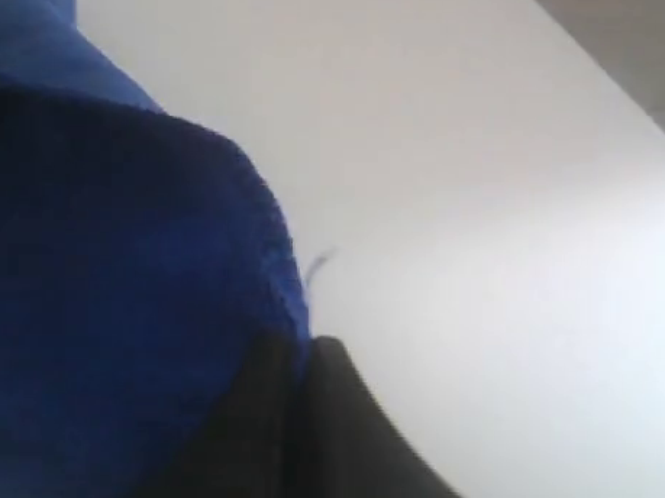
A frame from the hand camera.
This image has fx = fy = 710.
(1) How far back from the lens is the spot at (339, 236)?
(a) 9.8 centimetres
(b) 19.7 centimetres
(c) 4.9 centimetres
(d) 39.4 centimetres
Solution: (d)
(2) Estimate how far the spot at (302, 107) lies from the spot at (207, 469) in the physical scene.
(a) 33.9 centimetres
(b) 7.2 centimetres
(c) 3.3 centimetres
(d) 15.6 centimetres
Solution: (a)
(3) If I'm looking through this camera, how far away is the spot at (320, 410)?
(a) 9.3 centimetres
(b) 17.6 centimetres
Solution: (a)
(4) Depth reading at the spot at (452, 283)?
(a) 19.3 centimetres
(b) 92.2 centimetres
(c) 42.2 centimetres
(d) 201.7 centimetres
Solution: (c)
(5) For this image, determine the depth of the spot at (302, 107).
(a) 40.0 centimetres
(b) 69.2 centimetres
(c) 119.7 centimetres
(d) 206.9 centimetres
Solution: (a)
(6) farther from camera: the spot at (207, 47) than the spot at (207, 469)?
(a) Yes
(b) No
Solution: (a)
(7) What distance is there between the spot at (320, 410) and the spot at (452, 283)?
(a) 18.7 centimetres
(b) 10.4 centimetres
(c) 33.7 centimetres
(d) 5.8 centimetres
Solution: (c)
(8) Estimate how far the spot at (494, 456) lies from the spot at (207, 47) in the physical scene.
(a) 27.6 centimetres
(b) 54.7 centimetres
(c) 13.9 centimetres
(d) 108.6 centimetres
Solution: (a)
